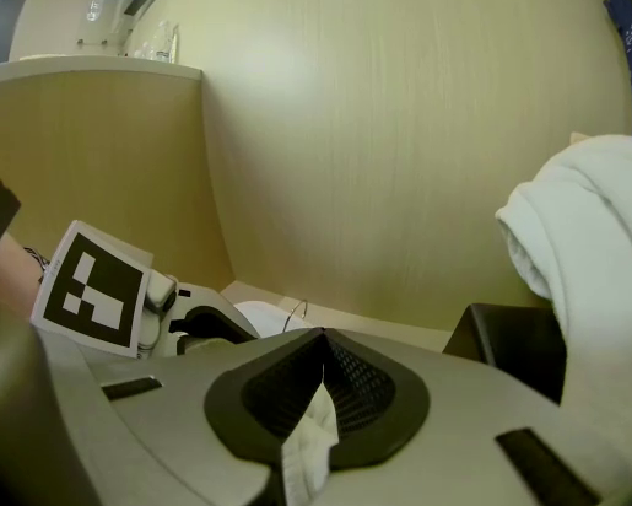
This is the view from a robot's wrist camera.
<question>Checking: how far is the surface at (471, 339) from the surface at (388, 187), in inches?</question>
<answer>8.7 inches.</answer>
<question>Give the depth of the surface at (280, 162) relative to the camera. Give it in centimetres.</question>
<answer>30.8 centimetres.</answer>
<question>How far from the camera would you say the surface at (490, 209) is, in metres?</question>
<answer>0.204 metres.</answer>
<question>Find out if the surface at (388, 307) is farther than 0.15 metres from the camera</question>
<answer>Yep.</answer>
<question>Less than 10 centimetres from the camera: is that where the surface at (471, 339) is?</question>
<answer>Nope.</answer>
